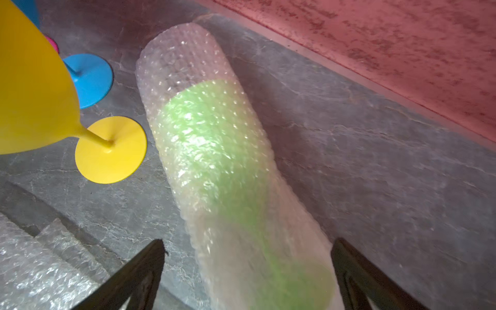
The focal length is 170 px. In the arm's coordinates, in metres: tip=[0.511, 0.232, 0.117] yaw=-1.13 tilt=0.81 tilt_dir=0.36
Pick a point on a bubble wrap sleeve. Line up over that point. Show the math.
Bubble wrap sleeve: at (177, 53)
Where the gripper would land: (243, 245)
Offset right in the picture ≈ -0.053 m
Offset up in the picture ≈ 0.129 m
Picture right, in the arm's axes = (cos(yaw), sin(yaw)) = (cos(-1.13), sin(-1.13)) = (0.427, -0.904)
Picture up, in the arm's axes = (-sin(yaw), cos(yaw)) = (0.904, 0.427)
Move = offset right × picture right + offset up × picture up = -0.053 × (0.427, -0.904) + 0.129 × (0.904, 0.427) = (0.094, 0.103) m
Goal = tip + move = (0.511, 0.232) + (0.094, 0.103) = (0.605, 0.335) m
Distance to move = √(0.094² + 0.103²) = 0.139 m
Lined up already (within 0.02 m)? 0.139 ≥ 0.02, so no
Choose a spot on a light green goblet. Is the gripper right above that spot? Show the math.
Light green goblet: at (214, 166)
Where the gripper would land: (243, 245)
Offset right in the picture ≈ -0.020 m
Offset up in the picture ≈ 0.048 m
Picture right, in the arm's axes = (cos(yaw), sin(yaw)) = (cos(-1.13), sin(-1.13)) = (0.427, -0.904)
Picture up, in the arm's axes = (-sin(yaw), cos(yaw)) = (0.904, 0.427)
Move = offset right × picture right + offset up × picture up = -0.020 × (0.427, -0.904) + 0.048 × (0.904, 0.427) = (0.035, 0.039) m
Goal = tip + move = (0.511, 0.232) + (0.035, 0.039) = (0.546, 0.271) m
Distance to move = √(0.035² + 0.039²) = 0.052 m
Lined up (within 0.02 m)? 0.052 ≥ 0.02, so no
